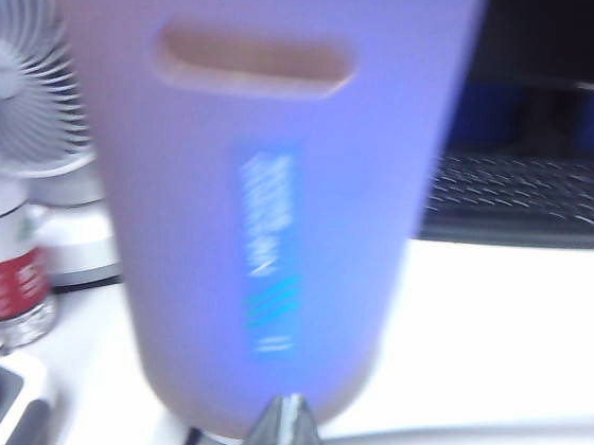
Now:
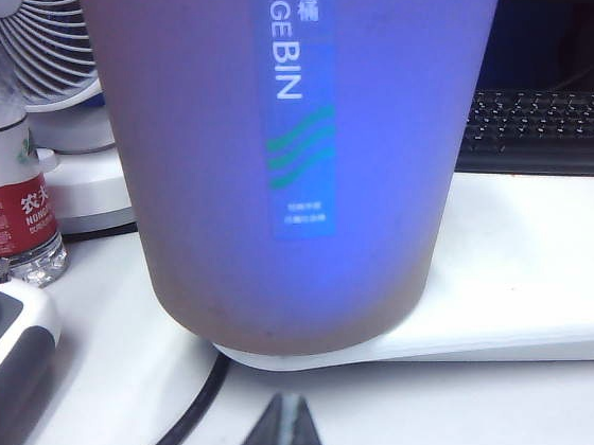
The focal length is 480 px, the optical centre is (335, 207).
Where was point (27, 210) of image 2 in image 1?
[23, 279]
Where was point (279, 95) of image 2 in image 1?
[252, 273]
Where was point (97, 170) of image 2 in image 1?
[85, 230]
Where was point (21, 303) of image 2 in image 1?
[22, 378]
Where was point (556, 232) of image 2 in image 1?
[487, 310]
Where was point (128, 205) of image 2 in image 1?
[113, 260]
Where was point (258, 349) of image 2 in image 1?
[228, 433]
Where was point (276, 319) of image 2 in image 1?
[244, 414]
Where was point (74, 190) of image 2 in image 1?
[64, 250]
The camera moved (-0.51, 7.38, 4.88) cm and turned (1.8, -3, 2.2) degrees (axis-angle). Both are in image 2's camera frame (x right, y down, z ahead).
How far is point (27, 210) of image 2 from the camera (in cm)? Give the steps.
Same point in image 1: (23, 279)
Lens distortion: small
Without the rotation = (23, 279) rotated by (-1.8, 3, -2.2) degrees = (59, 303)
Shift in y = 303 - 210 = 93 px
Pixels from centre = 303 - 207 = 96 px
Depth = (focal length × move down - pixels from centre × move ahead) / shift = (480 × 7.38 - 96 × 4.88) / 93 = (3542.4 - 468.48) / 93 = 3073.92 / 93 = 33.1 cm
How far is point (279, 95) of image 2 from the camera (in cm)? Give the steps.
Same point in image 1: (252, 273)
Lens distortion: small
Without the rotation = (252, 273) rotated by (-1.8, 3, -2.2) degrees = (280, 291)
Shift in y = 291 - 95 = 196 px
Pixels from centre = 291 - 207 = 84 px
Depth = (focal length × move down - pixels from centre × move ahead) / shift = (480 × 7.38 - 84 × 4.88) / 196 = (3542.4 - 409.92) / 196 = 3132.48 / 196 = 16.0 cm
